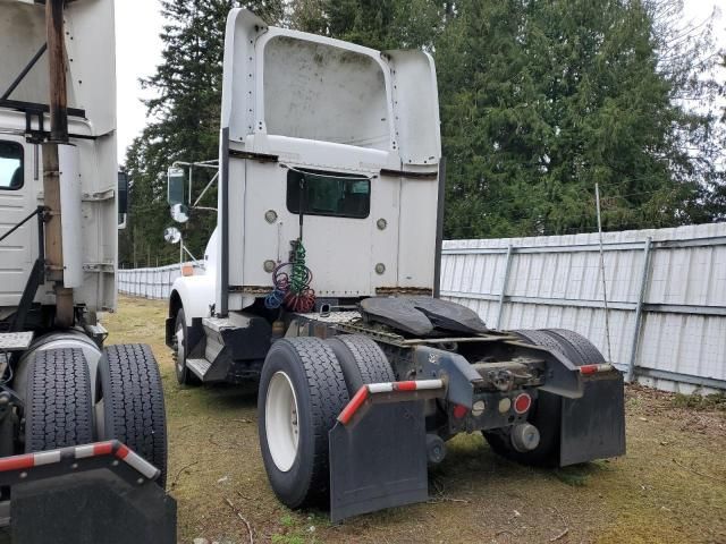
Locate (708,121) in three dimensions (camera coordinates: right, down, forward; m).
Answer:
(12.96, -5.64, 21.47)

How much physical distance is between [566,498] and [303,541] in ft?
5.99

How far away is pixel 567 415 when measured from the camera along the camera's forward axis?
3918mm

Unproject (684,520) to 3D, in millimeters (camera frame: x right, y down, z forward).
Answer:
(2021, 1565, 3596)

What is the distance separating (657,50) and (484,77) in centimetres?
702

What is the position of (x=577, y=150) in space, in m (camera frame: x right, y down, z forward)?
(8.19, -4.65, 21.81)

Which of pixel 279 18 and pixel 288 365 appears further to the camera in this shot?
pixel 279 18

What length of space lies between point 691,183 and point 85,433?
2326cm

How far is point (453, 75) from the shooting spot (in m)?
23.7

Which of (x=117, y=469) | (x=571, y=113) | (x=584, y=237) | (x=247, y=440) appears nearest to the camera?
(x=117, y=469)

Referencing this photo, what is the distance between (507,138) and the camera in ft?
75.6

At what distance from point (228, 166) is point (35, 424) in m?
3.09

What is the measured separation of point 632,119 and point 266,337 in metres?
18.9

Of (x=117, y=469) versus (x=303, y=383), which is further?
(x=303, y=383)

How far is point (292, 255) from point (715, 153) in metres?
21.2

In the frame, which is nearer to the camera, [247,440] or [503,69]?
[247,440]

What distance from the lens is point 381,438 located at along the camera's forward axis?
3.28 m

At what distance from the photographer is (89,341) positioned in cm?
378

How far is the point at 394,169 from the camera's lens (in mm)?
5973

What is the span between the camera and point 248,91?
17.8ft

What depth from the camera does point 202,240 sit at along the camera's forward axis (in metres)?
25.5

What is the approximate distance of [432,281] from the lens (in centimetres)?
619

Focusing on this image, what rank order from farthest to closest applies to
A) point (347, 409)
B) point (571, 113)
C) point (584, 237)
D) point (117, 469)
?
point (571, 113) > point (584, 237) > point (347, 409) > point (117, 469)
